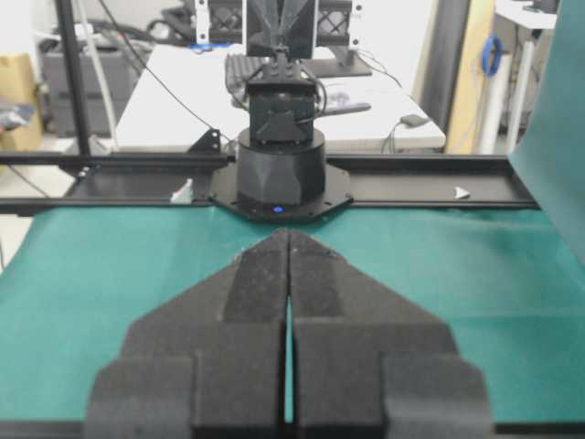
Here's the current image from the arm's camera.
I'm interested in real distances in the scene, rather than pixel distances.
Query: How far from point [409, 175] is point [55, 326]? Answer in a sentence.
Result: Point [409, 175] lies at a distance from point [55, 326] of about 0.568 m.
Query: Checking: how far is point [409, 175] from my camera right now? Answer in a sentence.
Result: The range from the camera to point [409, 175] is 0.928 m.
Query: depth of point [55, 326]
Answer in a sentence.
Result: The distance from the camera to point [55, 326] is 0.592 m.
Query: camera to point [576, 234] distance pls
Answer in a sentence.
Result: The scene depth at point [576, 234] is 0.635 m.
Query: I wonder if point [157, 273] is further away from the camera than point [332, 157]. True or false?
Result: False.
